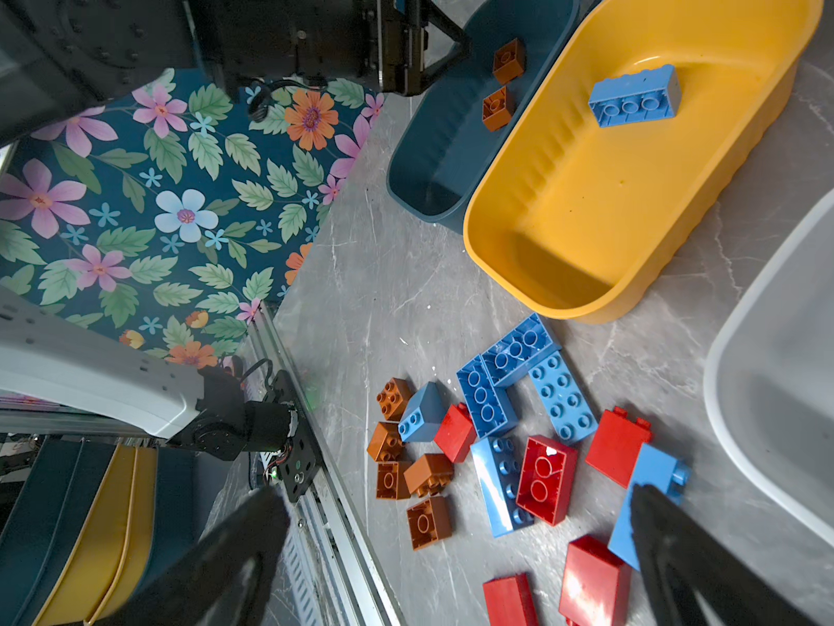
To reach the yellow tub at 589,201 from the image centre, should the gripper move towards or away from the image's left edge?
(A) away from
(B) towards
-> A
With sorted(objs, key=lambda o: -o.x), would the yellow tub at 589,201 appear after or before a detection at the image's centre column?
(A) after
(B) before
-> B
